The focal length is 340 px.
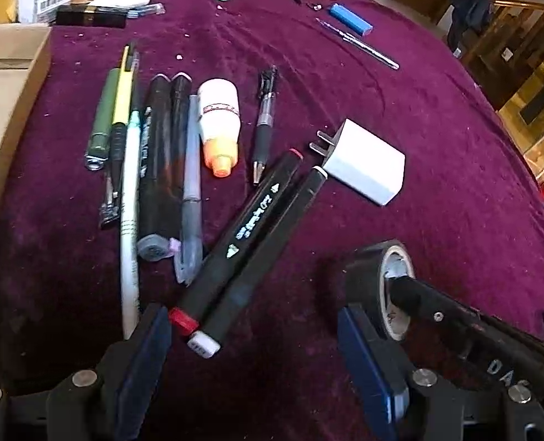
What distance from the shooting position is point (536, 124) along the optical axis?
1598mm

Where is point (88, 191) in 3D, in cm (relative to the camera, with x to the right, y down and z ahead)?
(-10.2, -1.6, 17.0)

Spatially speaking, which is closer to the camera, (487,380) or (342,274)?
(487,380)

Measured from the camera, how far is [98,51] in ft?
0.766

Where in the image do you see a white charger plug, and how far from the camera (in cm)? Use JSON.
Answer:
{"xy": [363, 163], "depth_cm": 23.0}

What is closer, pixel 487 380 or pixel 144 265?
pixel 487 380

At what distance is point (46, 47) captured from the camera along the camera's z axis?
16.7cm

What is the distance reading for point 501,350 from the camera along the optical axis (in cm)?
10.4

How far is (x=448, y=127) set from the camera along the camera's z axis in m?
0.393

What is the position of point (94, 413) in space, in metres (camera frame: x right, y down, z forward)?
(-0.041, 0.045, 0.062)

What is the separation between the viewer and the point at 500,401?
6.4cm

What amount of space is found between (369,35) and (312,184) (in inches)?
15.42

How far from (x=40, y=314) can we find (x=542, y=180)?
2488 mm

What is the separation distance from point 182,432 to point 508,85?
3.561 meters

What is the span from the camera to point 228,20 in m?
0.331

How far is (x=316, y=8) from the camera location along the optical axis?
17.37 inches

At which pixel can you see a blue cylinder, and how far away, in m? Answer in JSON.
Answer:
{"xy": [350, 19], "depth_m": 0.449}

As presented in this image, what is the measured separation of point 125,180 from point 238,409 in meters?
0.128

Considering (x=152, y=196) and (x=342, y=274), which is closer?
(x=152, y=196)

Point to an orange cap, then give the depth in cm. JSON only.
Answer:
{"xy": [220, 155], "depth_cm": 19.9}
